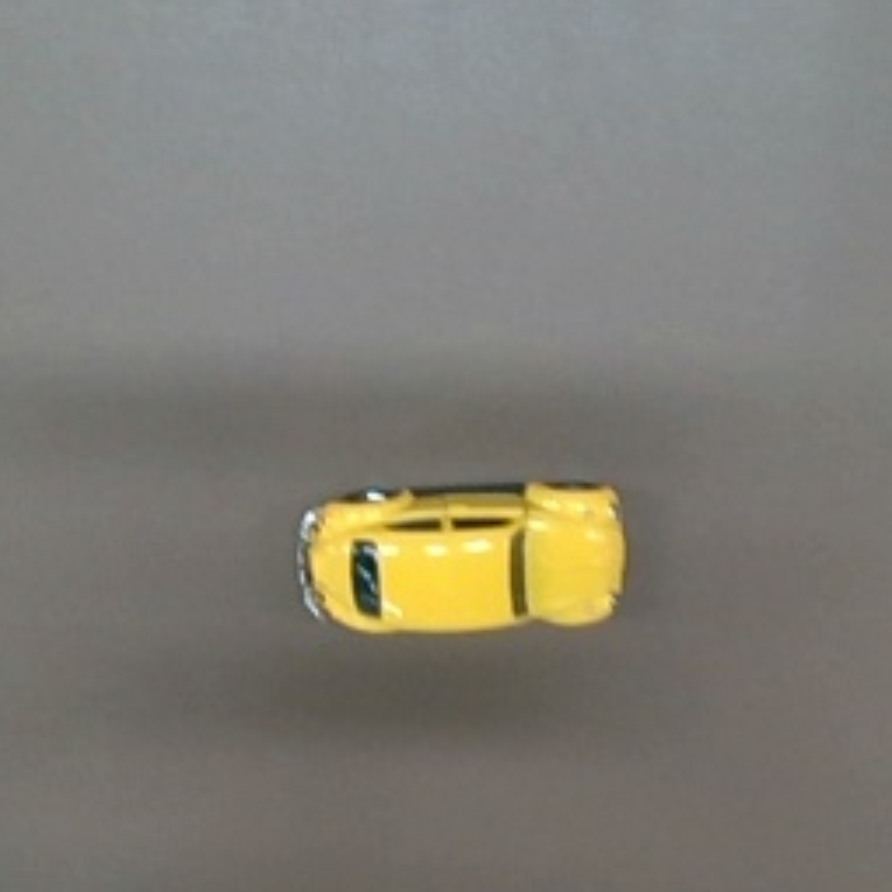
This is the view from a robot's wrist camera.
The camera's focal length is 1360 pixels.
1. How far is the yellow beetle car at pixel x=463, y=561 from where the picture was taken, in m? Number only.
0.436
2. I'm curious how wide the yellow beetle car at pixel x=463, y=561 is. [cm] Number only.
4.8
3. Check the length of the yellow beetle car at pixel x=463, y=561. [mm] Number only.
108
